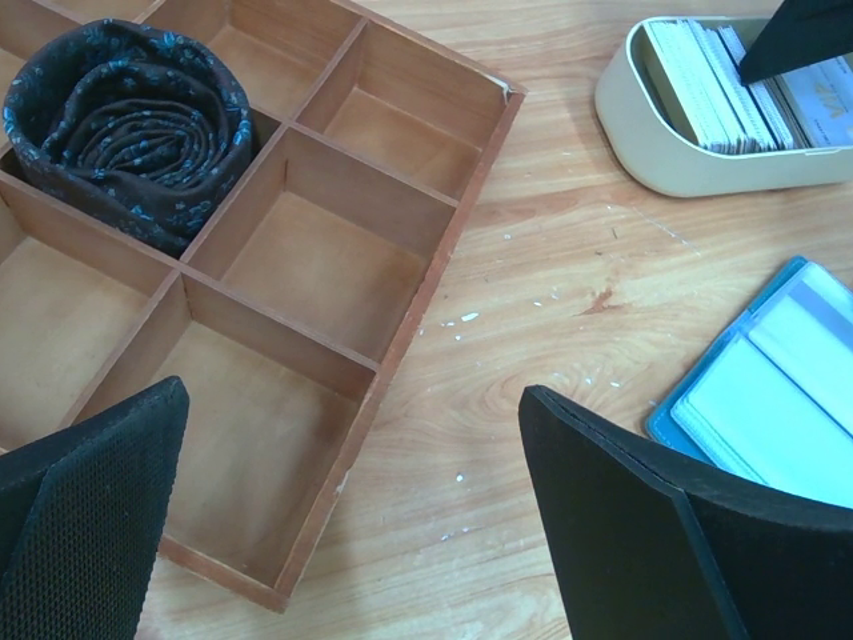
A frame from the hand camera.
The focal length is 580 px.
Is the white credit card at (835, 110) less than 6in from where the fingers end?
no
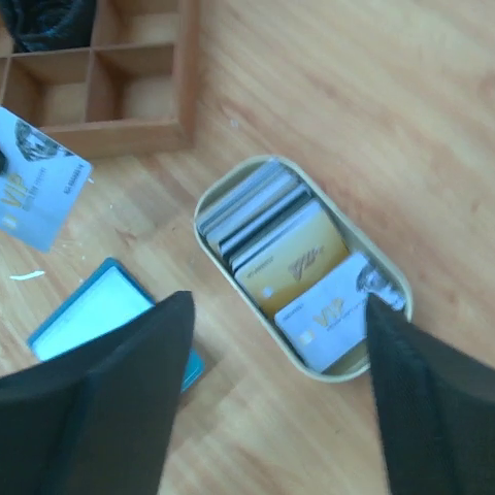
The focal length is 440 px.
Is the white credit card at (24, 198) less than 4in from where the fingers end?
no
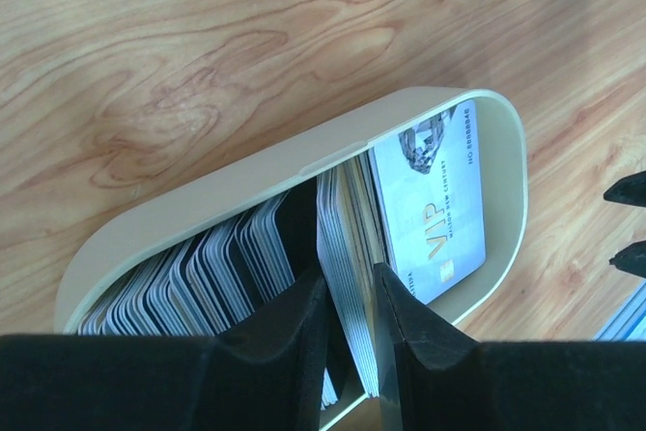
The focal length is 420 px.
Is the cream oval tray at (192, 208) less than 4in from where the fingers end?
yes
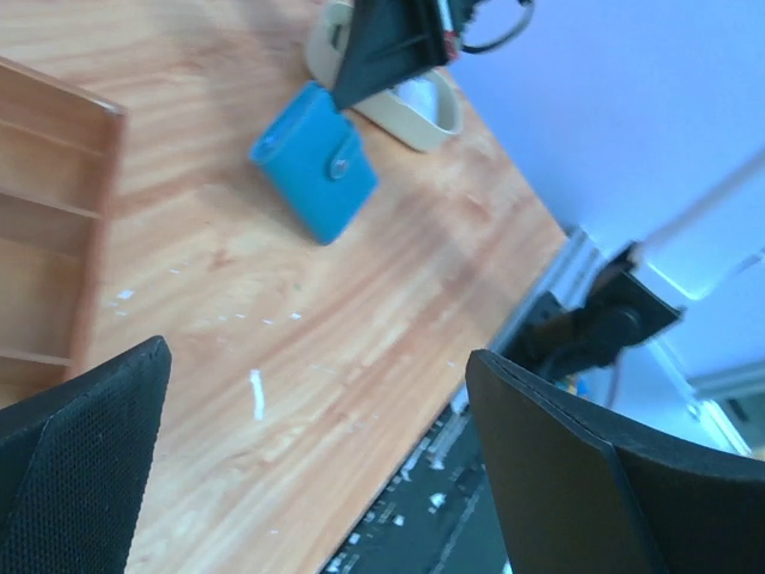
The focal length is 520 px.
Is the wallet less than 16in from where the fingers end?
yes
